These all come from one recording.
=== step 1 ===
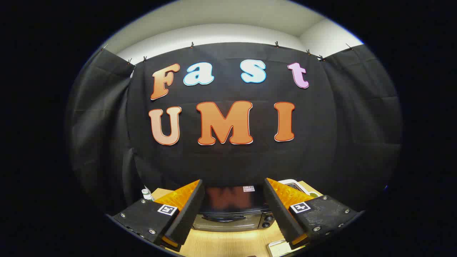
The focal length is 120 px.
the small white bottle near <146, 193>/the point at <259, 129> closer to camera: the small white bottle near <146, 193>
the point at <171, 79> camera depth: 0.685 metres
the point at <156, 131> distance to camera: 0.718 metres
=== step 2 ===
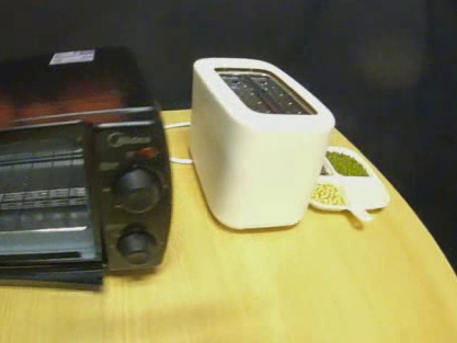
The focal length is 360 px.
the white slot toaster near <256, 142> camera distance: 0.346 metres
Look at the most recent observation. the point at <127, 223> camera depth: 0.280 metres
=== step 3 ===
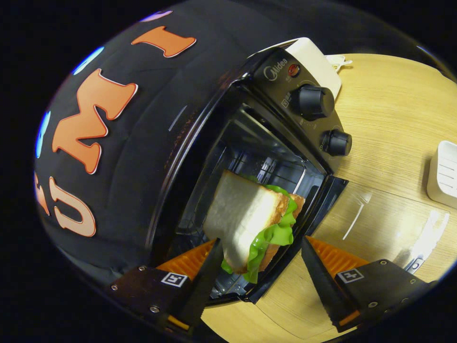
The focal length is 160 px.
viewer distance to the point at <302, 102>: 0.086 metres
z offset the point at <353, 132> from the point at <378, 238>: 0.079 metres
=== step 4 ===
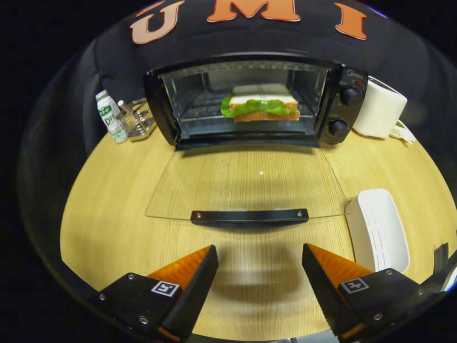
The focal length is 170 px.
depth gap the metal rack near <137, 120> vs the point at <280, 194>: 0.116 metres
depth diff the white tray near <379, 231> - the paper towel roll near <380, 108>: -0.090 metres
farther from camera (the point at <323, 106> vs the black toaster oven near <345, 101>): the point at <323, 106>
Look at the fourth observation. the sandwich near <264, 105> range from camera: 0.210 metres
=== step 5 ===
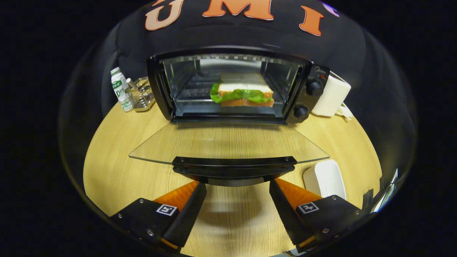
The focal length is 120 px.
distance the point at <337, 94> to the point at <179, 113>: 0.415 metres
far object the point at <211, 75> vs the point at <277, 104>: the point at <211, 75>
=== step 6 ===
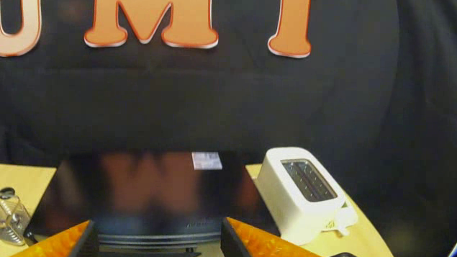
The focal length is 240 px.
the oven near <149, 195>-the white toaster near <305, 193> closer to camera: the oven
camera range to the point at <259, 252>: 0.106 metres
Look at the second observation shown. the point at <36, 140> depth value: 0.219 metres
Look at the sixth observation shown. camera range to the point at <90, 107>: 0.562 metres
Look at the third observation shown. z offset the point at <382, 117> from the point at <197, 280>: 0.058 metres
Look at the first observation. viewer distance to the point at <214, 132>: 0.705 metres
